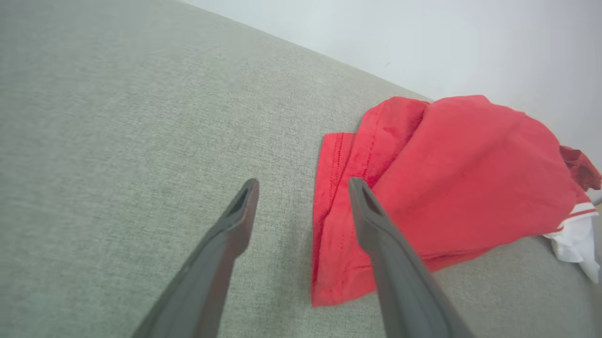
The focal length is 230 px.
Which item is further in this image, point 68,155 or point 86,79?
point 86,79

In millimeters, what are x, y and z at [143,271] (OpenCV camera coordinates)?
(-83, 49, 115)

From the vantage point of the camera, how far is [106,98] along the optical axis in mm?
161

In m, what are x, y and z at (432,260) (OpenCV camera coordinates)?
(0.101, 0.064, 0.173)

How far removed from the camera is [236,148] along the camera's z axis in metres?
0.173

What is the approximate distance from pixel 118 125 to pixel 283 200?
0.126 metres

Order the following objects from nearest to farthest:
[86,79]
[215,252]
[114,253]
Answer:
[215,252]
[114,253]
[86,79]

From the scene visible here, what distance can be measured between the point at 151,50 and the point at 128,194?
165 millimetres

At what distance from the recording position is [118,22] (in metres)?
0.233

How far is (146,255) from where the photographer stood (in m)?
0.119

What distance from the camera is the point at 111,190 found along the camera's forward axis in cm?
12.8

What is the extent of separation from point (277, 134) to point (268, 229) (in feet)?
0.283

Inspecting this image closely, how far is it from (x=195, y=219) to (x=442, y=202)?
18.5 cm

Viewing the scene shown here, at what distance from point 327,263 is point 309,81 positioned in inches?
8.67

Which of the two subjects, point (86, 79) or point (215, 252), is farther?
point (86, 79)

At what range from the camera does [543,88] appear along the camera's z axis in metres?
0.628

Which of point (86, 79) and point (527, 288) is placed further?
point (527, 288)

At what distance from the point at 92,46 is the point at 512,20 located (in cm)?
82.2

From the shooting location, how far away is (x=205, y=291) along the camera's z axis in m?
0.060

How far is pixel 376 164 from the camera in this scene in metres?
0.193

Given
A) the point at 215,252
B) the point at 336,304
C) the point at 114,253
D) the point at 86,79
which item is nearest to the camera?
the point at 215,252

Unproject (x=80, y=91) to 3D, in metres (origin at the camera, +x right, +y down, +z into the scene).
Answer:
(-0.163, -0.064, 0.157)

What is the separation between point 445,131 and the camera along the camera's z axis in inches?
7.88
